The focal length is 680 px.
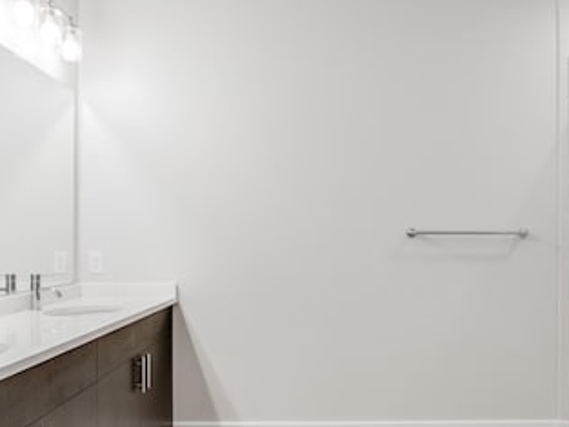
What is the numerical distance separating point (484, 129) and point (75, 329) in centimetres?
224

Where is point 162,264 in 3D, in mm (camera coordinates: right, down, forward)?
(-611, 261, 3462)

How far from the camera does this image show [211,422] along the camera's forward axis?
342cm

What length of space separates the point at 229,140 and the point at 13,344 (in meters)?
1.80

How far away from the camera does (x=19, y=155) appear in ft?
9.46

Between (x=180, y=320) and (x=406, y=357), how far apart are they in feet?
3.82

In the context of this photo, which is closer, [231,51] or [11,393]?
[11,393]

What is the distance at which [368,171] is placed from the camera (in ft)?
11.3

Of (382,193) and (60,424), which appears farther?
(382,193)

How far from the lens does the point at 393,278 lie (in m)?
3.41

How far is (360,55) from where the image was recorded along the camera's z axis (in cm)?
347

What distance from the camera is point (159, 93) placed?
137 inches

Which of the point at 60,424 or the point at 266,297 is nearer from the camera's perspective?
the point at 60,424

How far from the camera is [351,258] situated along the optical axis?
3424 mm

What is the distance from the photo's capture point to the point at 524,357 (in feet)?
11.0

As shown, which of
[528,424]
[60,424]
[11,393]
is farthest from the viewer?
[528,424]

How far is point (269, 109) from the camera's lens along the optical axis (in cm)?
346

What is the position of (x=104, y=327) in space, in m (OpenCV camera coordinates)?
(-0.59, 0.38, 2.28)

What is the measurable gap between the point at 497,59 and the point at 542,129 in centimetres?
43

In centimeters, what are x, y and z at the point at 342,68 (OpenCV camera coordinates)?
(30, -73, 347)

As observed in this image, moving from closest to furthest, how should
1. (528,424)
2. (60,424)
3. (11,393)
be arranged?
1. (11,393)
2. (60,424)
3. (528,424)

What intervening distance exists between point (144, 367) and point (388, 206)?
4.68ft

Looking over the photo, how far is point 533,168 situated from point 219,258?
5.47ft
